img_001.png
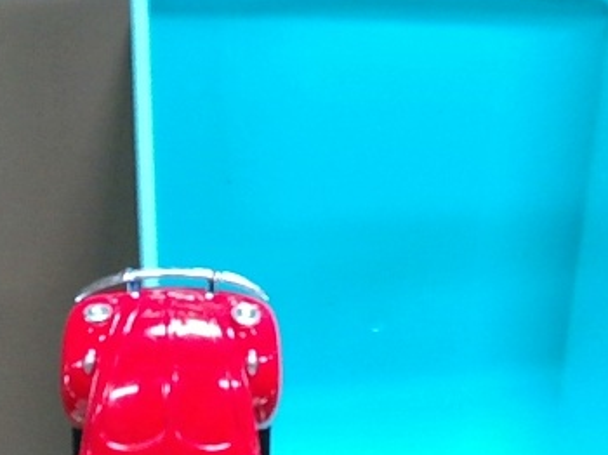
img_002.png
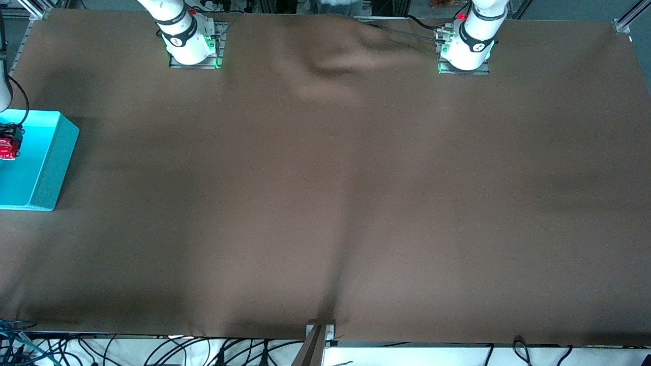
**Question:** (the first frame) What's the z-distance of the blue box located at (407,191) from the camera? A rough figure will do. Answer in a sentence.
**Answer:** It's 38 cm away.

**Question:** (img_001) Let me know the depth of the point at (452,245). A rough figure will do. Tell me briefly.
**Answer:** Depth: 39 cm.

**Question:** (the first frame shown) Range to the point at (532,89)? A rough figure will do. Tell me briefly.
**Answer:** 39 cm, roughly.

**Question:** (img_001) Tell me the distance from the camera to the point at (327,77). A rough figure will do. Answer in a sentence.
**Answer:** The camera is 35 cm from the point at (327,77).

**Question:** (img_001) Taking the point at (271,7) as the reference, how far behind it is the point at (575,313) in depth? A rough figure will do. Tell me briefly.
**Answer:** 9 cm behind.

